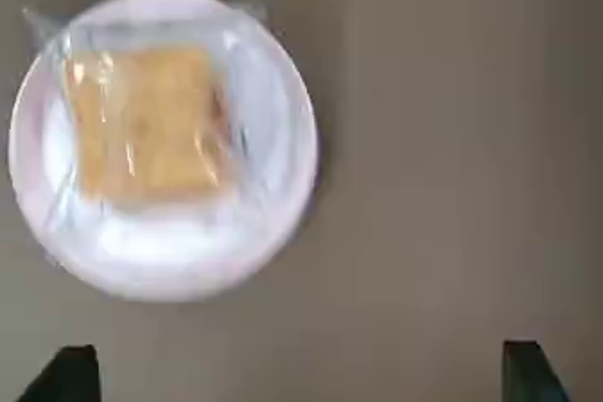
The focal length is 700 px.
How far do I need to slide sideways to line up with the bread pack located at (142, 124), in cm? left 9.4cm
What's the approach-axis offset to the bread pack located at (142, 124) from the fingertips, in cm? 19.7cm
